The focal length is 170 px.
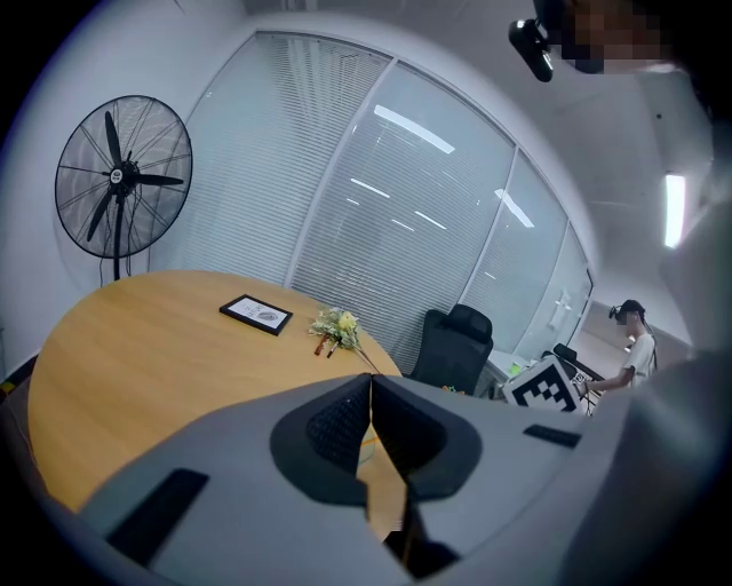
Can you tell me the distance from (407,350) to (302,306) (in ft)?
2.700

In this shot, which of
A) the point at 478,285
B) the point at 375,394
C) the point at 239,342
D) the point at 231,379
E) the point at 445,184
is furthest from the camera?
the point at 478,285

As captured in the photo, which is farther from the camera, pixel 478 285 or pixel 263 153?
pixel 478 285

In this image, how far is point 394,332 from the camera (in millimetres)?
1134

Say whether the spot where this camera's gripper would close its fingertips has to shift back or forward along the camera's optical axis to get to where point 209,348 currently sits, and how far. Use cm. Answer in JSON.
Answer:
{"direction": "forward", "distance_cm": 19.4}

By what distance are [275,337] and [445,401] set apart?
1.659 feet

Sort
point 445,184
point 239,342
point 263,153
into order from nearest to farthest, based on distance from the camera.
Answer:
point 239,342 < point 263,153 < point 445,184

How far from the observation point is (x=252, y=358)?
0.349 meters

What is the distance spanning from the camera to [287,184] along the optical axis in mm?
779

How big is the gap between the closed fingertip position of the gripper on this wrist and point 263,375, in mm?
343

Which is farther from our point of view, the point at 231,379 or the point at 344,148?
the point at 344,148

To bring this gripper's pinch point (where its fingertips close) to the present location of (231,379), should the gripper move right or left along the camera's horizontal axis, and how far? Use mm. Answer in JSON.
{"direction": "left", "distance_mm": 281}

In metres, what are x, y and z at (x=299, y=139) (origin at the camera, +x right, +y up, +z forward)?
(-0.366, 0.817, 0.711)

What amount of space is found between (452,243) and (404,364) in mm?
924

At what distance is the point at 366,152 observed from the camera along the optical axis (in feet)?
2.613

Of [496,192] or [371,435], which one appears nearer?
[371,435]

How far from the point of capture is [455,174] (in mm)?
890

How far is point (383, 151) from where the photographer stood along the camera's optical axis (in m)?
0.806

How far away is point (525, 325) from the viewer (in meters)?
1.369

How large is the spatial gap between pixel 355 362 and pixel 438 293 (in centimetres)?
80.4

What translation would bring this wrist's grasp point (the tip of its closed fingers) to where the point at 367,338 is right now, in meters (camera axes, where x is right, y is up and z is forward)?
(-0.007, -0.142, 0.594)

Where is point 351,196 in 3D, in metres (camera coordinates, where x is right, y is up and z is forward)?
(-0.085, 0.513, 0.860)

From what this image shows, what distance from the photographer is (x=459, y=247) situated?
1.030 meters

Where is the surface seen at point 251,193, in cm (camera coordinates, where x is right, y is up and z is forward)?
(-62.4, 52.3, 75.1)

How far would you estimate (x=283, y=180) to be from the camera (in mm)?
766

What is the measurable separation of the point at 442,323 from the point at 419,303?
0.192m

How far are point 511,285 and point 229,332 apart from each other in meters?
1.768
